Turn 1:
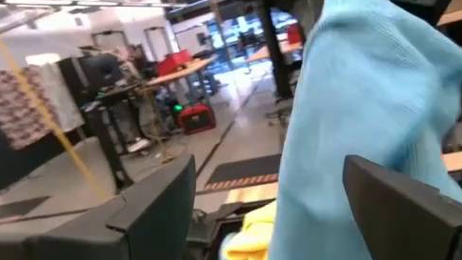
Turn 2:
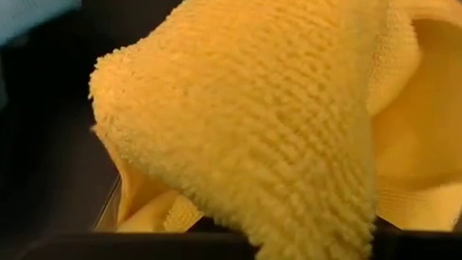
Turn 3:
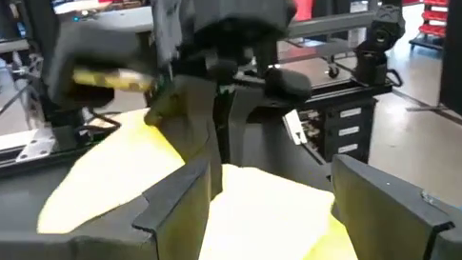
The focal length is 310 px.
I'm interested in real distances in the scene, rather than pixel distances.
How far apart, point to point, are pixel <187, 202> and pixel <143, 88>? Just about 0.5 feet.
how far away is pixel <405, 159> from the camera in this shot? Close to 5.8 feet.
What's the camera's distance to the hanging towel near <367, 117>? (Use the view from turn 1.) Approximately 0.4 feet.
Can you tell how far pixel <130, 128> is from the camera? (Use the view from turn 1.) The depth is 15.2 feet.
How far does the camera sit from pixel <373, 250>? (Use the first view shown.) Around 0.3 feet.
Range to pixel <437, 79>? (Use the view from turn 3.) Close to 8.9 feet.
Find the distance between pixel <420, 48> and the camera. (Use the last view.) 11.0 feet or so.
